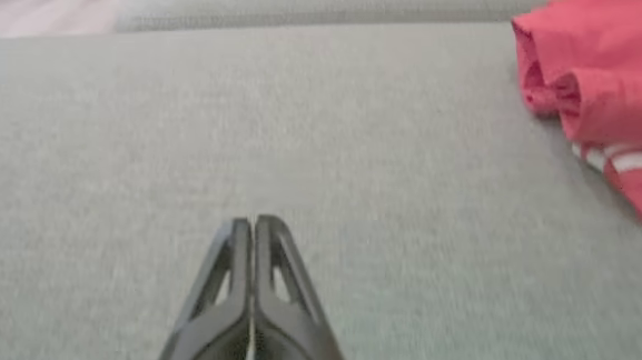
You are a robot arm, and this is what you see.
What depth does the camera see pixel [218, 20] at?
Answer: roughly 61.4 centimetres
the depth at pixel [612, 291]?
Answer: roughly 20.7 centimetres
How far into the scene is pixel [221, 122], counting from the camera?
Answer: roughly 29.0 centimetres
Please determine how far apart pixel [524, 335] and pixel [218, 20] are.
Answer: roughly 51.6 centimetres
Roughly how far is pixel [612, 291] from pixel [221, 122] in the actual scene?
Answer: roughly 19.0 centimetres
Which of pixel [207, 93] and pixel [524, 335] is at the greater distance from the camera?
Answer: pixel [207, 93]
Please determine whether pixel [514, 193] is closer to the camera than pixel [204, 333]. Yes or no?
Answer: no
